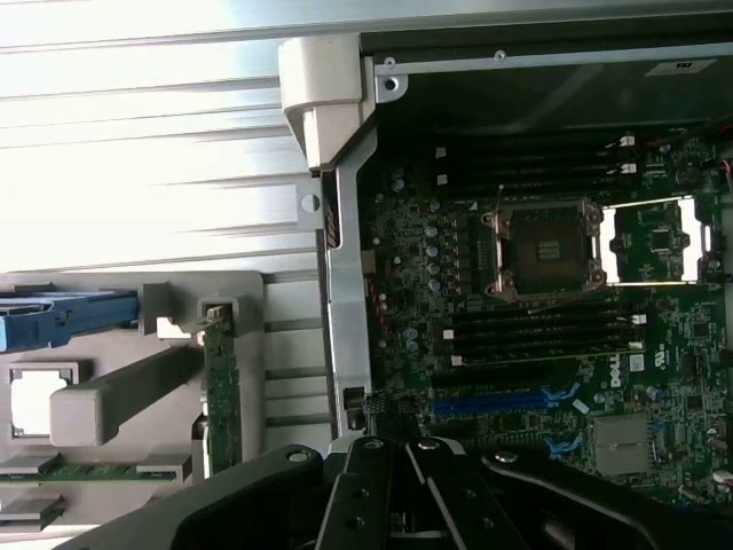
Depth to the motherboard at [515, 344], please. (in mm) Roughly is fine. Digits only. 351
Of the surface at [663, 516] and the surface at [609, 170], which lies nearer to the camera? surface at [663, 516]
depth from camera for the surface at [572, 111]
(in mm) Roughly is fine. Digits only. 307
which one is more distant the surface at [608, 490] or the gpu at [220, 391] gpu at [220, 391]
how far between the gpu at [220, 391] and the motherboard at [515, 344]
(in mm) Roughly is fine. Digits only. 223
Which is the more distant of the surface at [446, 434] and the surface at [400, 72]? surface at [446, 434]
